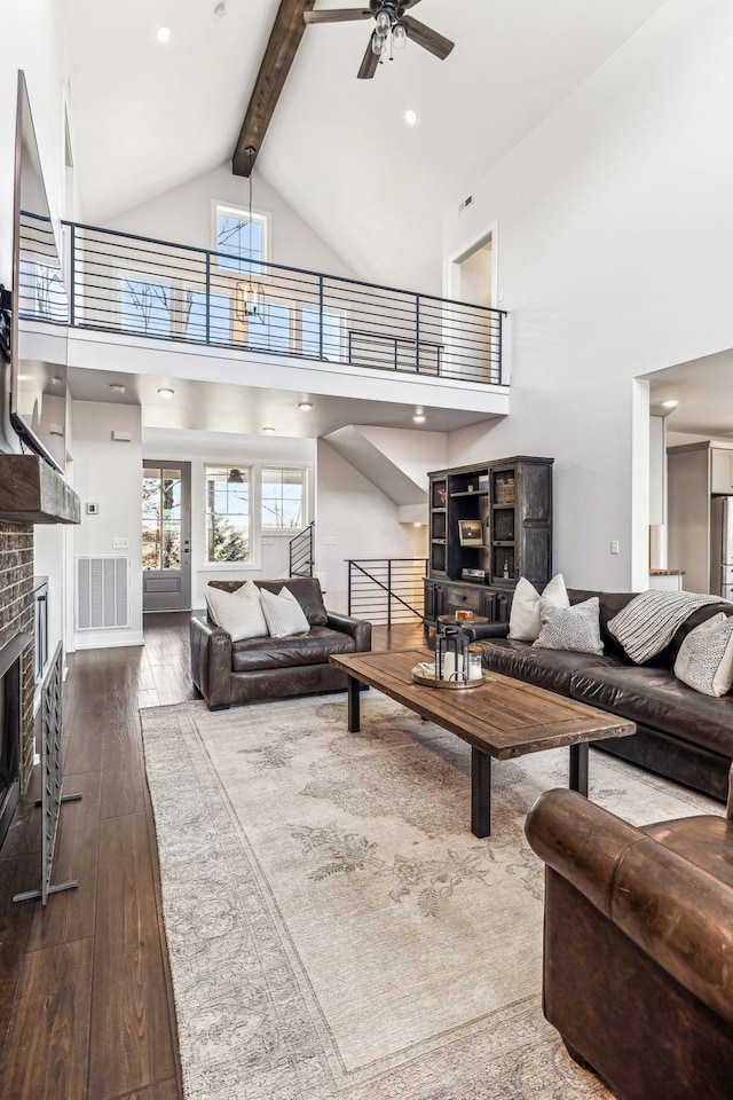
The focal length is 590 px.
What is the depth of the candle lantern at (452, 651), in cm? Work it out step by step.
Opposite edges: (453, 627), (451, 683)
Actual span ≈ 28.7 cm
Span in the image = √((453 - 451)² + (683 - 627)²) = 56 px
Depth = focal length · actual span / span in the image = 590 · 28.7 / 56 = 302.4 cm
